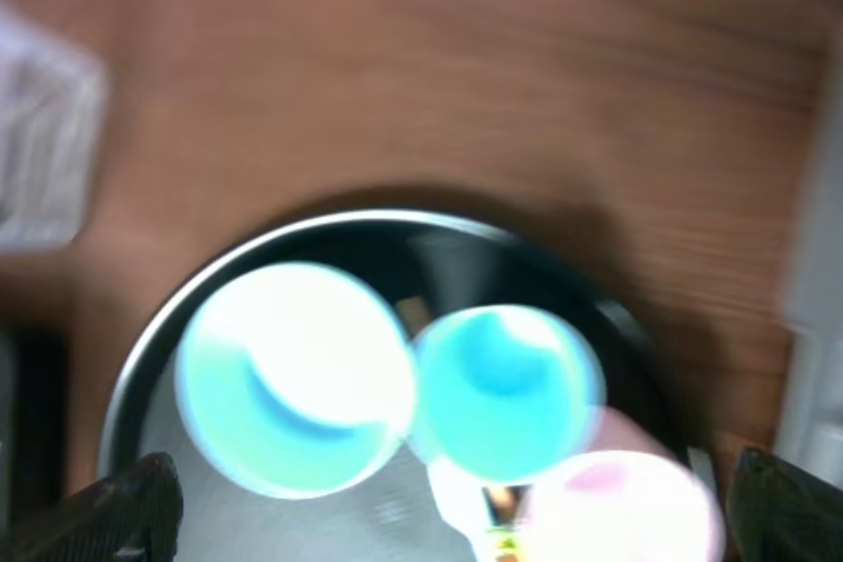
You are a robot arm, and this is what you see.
From the light-blue cup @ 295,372, the jaws are off to the right as seen in the photo.
To get to the spot where the round black tray @ 384,551 is, the light-blue cup @ 295,372 should go, by the camera's axes, 5.0 cm right, 11.0 cm down and 0.9 cm forward.
